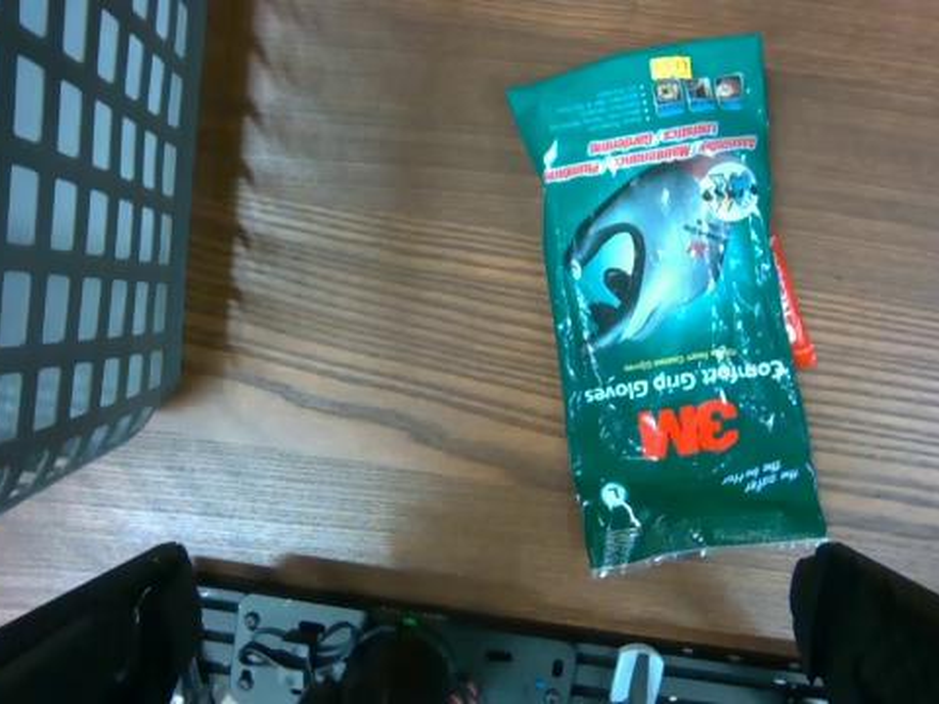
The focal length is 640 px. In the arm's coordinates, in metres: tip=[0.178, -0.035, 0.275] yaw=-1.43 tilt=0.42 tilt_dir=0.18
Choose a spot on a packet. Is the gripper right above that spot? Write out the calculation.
Packet: at (642, 126)
Going straight down, the gripper lands at: (514, 389)
Offset right in the picture ≈ 0.068 m
Offset up in the picture ≈ 0.147 m
Picture right, in the arm's axes = (cos(yaw), sin(yaw)) = (cos(-1.43), sin(-1.43)) = (0.140, -0.990)
Picture up, in the arm's axes = (-sin(yaw), cos(yaw)) = (0.990, 0.140)
Move = offset right * picture right + offset up * picture up = 0.068 * (0.140, -0.990) + 0.147 * (0.990, 0.140) = (0.155, -0.047) m
New position = tip + move = (0.178, -0.035) + (0.155, -0.047) = (0.333, -0.082) m
Length of the move = sqrt(0.155^2 + (-0.047)^2) = 0.162 m
Lined up (within 0.02 m)? 0.162 >= 0.02, so no
